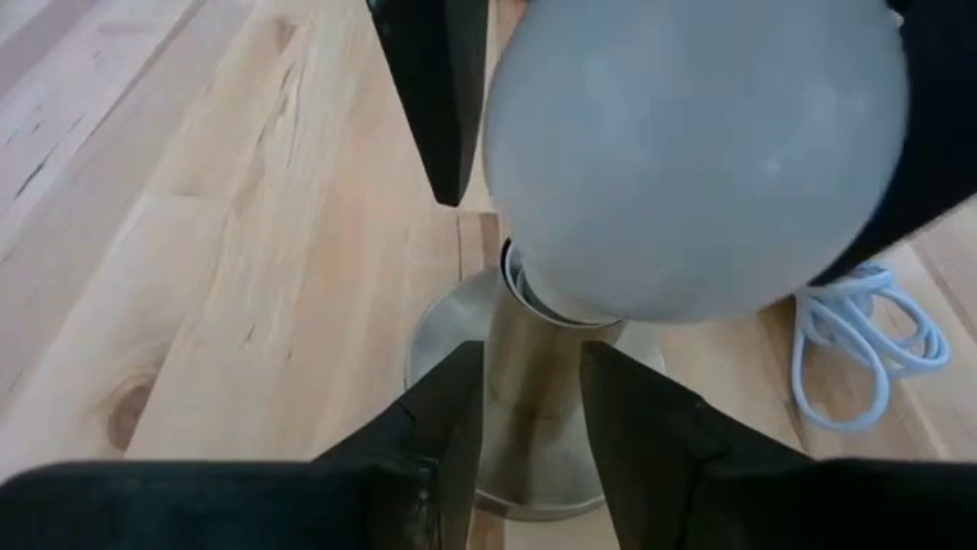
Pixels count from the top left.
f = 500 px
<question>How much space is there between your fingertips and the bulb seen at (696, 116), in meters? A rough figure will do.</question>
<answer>About 0.06 meters straight-line.</answer>
